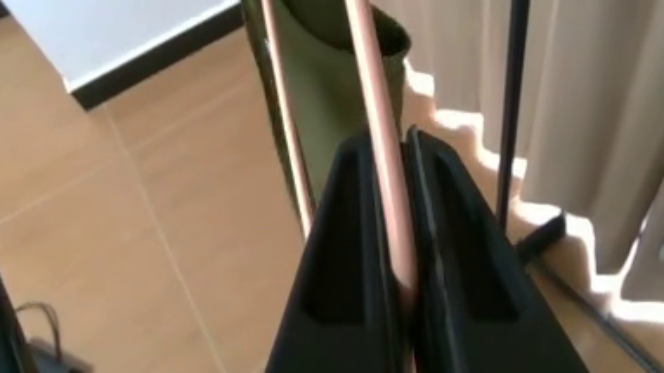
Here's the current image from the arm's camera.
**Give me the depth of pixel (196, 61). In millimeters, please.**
1951

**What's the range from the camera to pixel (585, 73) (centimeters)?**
92.1

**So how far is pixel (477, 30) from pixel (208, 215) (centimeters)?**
87.0

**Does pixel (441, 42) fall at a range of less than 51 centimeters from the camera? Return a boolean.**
false

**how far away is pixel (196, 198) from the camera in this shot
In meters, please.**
1.599

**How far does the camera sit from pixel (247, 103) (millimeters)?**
1775

